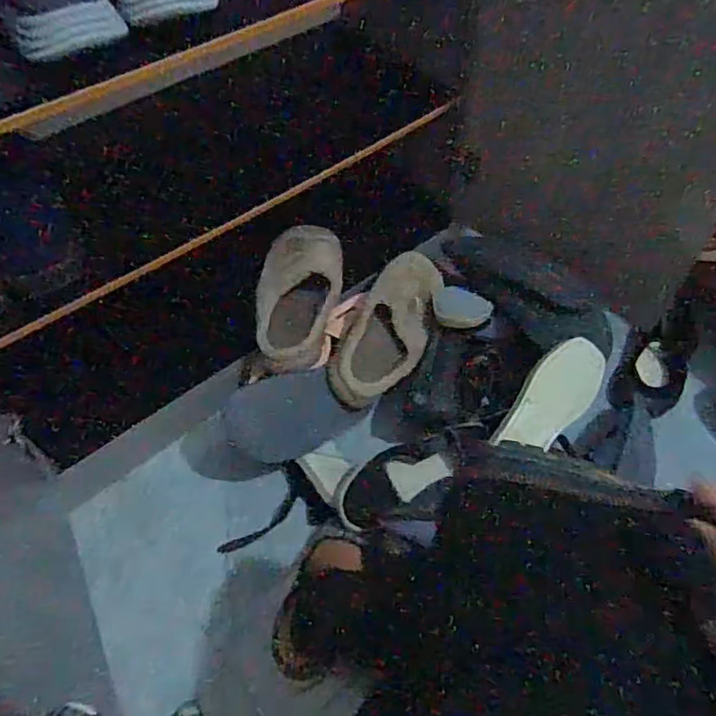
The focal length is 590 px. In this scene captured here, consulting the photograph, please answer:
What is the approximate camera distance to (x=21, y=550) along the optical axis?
0.68 metres

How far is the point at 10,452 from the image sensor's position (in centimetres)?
67.8

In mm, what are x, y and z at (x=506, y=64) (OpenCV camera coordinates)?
(208, -411, 804)

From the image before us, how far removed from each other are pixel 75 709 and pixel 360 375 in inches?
22.45

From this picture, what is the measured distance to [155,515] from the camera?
856mm

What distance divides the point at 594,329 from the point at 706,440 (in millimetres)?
250

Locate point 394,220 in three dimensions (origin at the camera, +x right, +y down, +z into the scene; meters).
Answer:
(0.056, -0.210, 0.897)

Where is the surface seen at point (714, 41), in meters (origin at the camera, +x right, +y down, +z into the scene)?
(0.417, -0.370, 0.657)

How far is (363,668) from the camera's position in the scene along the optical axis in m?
0.71

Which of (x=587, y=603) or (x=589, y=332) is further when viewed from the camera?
(x=589, y=332)

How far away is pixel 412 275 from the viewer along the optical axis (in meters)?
0.90

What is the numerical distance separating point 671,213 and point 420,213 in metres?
0.35

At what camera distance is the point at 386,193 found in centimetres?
88.7

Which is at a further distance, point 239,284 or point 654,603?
point 239,284

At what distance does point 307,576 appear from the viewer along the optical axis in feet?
2.53

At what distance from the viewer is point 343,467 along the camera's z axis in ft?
2.64

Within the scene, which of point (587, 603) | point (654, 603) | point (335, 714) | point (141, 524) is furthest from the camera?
point (141, 524)

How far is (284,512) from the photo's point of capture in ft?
2.74

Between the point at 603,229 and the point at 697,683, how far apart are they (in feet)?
2.05

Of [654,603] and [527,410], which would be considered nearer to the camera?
[654,603]

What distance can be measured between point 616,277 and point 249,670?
70.6 cm

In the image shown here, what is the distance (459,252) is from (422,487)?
360 mm

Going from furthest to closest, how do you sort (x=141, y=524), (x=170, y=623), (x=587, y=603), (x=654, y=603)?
(x=141, y=524) > (x=170, y=623) > (x=587, y=603) > (x=654, y=603)
